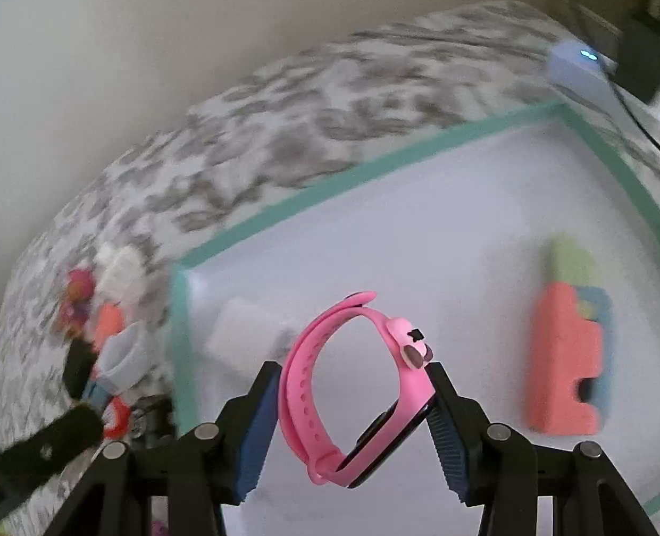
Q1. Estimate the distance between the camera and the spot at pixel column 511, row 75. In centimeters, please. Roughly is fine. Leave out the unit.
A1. 22

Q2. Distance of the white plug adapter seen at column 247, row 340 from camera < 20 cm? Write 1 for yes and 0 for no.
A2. 1

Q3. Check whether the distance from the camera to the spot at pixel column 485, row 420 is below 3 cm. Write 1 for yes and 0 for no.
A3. 0

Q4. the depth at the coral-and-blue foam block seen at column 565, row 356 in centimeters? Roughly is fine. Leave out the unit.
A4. 11

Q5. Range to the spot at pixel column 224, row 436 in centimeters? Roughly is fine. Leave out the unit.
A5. 7

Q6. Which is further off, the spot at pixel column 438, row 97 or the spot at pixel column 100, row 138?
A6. spot at pixel column 100, row 138

